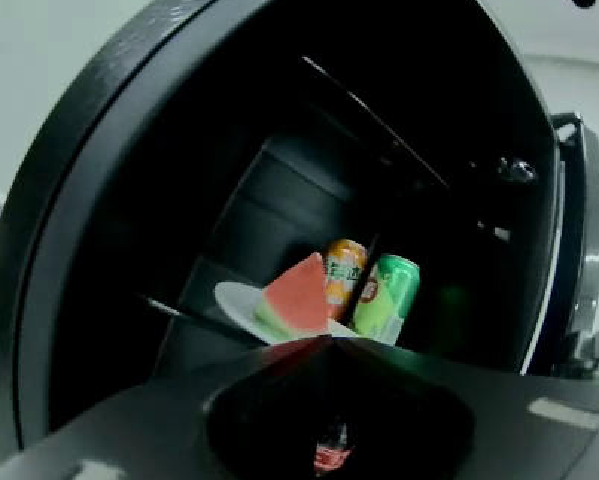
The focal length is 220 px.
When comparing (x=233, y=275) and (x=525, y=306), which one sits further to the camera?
(x=233, y=275)

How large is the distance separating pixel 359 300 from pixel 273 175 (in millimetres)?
244

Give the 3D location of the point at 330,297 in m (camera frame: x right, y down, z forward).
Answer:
(0.039, 0.076, 0.291)

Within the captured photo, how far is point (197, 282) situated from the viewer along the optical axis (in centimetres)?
34.3

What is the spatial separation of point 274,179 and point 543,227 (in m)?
0.386

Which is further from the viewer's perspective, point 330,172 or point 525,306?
point 330,172

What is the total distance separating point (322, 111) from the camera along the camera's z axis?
38.8 cm

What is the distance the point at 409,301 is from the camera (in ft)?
0.816

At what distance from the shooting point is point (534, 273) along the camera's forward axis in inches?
6.28

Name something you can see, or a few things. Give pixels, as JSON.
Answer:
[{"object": "plate", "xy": [243, 303]}]

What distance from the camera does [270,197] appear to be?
14.80 inches

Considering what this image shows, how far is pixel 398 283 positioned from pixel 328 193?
0.734ft

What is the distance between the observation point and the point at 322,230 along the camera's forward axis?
40.8cm

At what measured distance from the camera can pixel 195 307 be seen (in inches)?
13.47

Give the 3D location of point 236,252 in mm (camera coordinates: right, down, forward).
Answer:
(-102, 21, 362)

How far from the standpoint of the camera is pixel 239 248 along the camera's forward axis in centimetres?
36.3

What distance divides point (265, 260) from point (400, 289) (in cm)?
22.0
